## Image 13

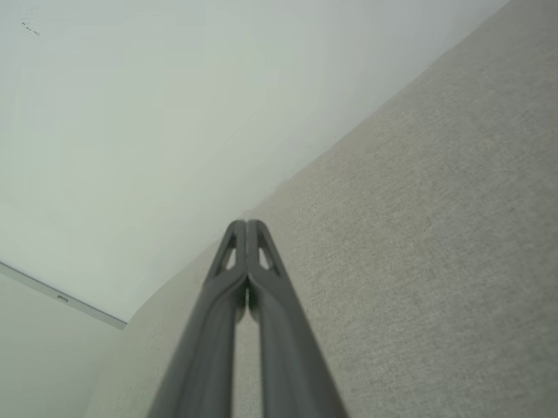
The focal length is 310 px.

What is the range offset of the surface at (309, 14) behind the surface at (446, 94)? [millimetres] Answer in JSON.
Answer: {"estimate_mm": 199}
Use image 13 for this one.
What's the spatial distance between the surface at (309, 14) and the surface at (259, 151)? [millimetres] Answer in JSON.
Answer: {"estimate_mm": 267}
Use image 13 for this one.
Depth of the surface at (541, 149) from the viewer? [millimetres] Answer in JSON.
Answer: {"estimate_mm": 214}
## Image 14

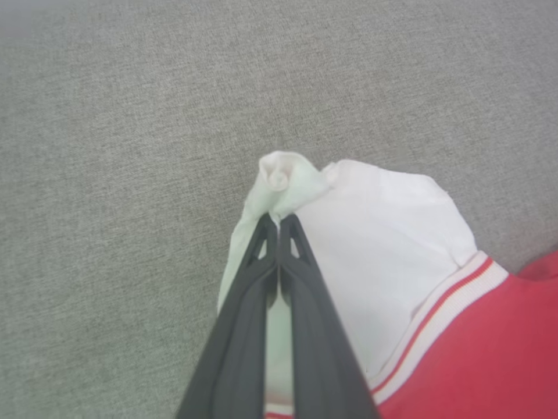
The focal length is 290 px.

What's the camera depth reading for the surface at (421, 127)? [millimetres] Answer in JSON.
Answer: {"estimate_mm": 170}
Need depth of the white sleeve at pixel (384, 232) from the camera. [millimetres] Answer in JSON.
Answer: {"estimate_mm": 148}
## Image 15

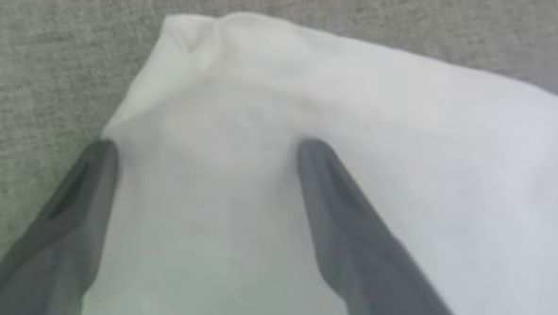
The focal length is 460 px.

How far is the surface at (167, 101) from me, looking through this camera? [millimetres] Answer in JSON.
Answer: {"estimate_mm": 99}
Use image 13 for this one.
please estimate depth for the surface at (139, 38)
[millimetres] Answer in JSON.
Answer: {"estimate_mm": 544}
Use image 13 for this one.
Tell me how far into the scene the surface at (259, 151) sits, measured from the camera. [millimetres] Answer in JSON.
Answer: {"estimate_mm": 676}
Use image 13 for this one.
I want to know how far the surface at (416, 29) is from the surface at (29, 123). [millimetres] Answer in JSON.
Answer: {"estimate_mm": 810}
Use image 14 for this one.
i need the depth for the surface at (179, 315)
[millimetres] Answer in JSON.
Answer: {"estimate_mm": 142}
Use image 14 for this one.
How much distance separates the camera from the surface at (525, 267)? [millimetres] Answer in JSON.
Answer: {"estimate_mm": 158}
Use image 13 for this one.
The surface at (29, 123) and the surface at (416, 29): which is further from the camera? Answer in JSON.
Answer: {"estimate": "surface at (29, 123)"}
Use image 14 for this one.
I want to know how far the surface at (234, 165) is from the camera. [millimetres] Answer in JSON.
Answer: {"estimate_mm": 159}
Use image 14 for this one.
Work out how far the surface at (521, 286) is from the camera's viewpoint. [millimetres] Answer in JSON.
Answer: {"estimate_mm": 152}
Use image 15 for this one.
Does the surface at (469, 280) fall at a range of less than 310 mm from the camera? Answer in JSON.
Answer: {"estimate": true}
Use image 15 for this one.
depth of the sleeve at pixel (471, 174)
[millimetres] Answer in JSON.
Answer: {"estimate_mm": 122}
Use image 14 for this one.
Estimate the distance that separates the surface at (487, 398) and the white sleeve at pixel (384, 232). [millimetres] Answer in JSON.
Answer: {"estimate_mm": 100}
